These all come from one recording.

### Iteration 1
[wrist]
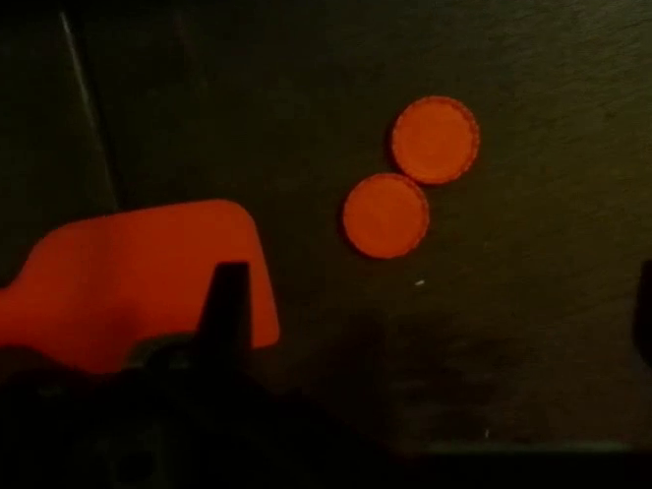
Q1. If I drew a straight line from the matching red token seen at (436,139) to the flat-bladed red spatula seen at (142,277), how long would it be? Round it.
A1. 12 cm


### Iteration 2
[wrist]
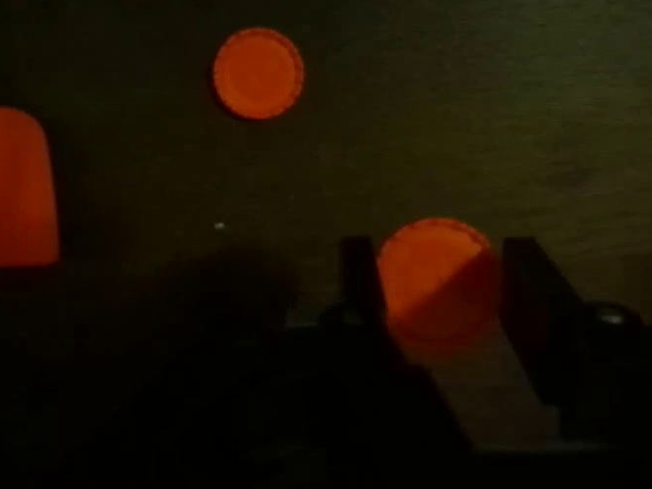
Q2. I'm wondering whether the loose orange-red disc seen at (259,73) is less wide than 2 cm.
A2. no

